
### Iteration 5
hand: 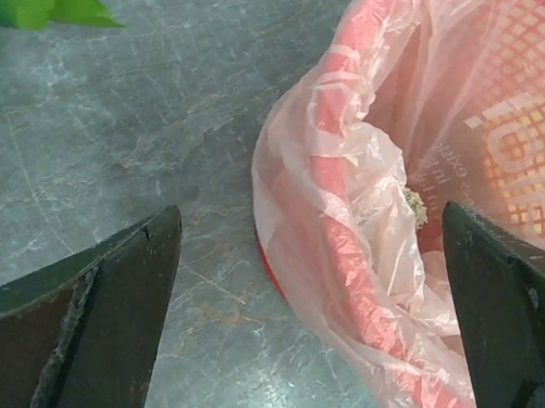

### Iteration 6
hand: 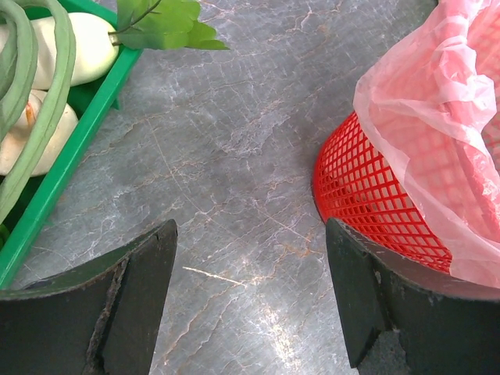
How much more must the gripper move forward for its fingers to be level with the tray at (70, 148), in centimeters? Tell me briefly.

Estimated 9.4cm.

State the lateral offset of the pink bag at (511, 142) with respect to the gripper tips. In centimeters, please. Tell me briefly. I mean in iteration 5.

15.2cm to the right, more or less.

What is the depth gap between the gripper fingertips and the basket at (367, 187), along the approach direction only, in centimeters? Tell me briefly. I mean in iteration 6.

Roughly 8.2cm ahead of the tips.

